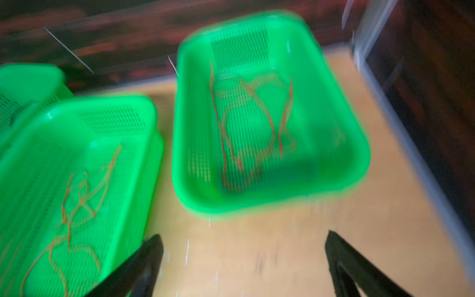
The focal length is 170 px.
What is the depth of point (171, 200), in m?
0.313
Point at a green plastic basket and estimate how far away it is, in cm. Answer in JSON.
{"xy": [263, 46], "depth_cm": 40.0}
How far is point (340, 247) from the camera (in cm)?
8.1
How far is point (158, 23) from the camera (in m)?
0.372
